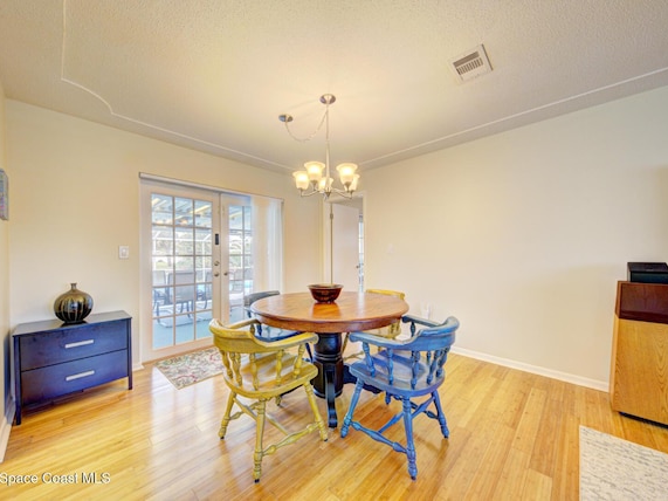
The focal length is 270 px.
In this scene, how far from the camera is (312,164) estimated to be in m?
2.08

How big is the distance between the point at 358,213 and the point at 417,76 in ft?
11.2

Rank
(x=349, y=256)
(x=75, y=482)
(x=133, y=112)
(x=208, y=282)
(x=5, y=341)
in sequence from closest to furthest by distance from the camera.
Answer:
(x=75, y=482)
(x=5, y=341)
(x=133, y=112)
(x=208, y=282)
(x=349, y=256)

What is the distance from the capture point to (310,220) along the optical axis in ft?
14.9

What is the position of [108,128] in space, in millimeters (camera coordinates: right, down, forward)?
(-2198, -1186, 2579)

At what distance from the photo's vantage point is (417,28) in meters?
1.54

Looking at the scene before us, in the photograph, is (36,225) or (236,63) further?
(36,225)

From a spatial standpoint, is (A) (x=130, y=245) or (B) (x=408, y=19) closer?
(B) (x=408, y=19)

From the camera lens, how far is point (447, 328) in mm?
1447

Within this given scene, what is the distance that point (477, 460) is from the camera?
62.7 inches

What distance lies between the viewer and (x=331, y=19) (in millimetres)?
1465

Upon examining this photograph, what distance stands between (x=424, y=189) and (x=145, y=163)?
3.19 m

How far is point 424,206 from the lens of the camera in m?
3.49

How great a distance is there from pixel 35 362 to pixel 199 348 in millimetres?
1554

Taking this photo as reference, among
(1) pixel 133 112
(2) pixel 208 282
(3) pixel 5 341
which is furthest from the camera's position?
(2) pixel 208 282

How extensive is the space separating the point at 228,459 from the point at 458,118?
3164 mm

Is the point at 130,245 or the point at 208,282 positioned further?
the point at 208,282

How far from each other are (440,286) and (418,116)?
6.28 ft

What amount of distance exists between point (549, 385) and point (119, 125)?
4642 millimetres

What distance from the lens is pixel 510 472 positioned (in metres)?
1.52

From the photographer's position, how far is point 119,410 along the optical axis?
2.01 meters

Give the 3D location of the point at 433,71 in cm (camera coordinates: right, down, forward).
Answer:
(68, -123, 192)

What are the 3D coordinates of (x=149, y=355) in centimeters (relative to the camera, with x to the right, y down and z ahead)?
(-200, 113, 288)
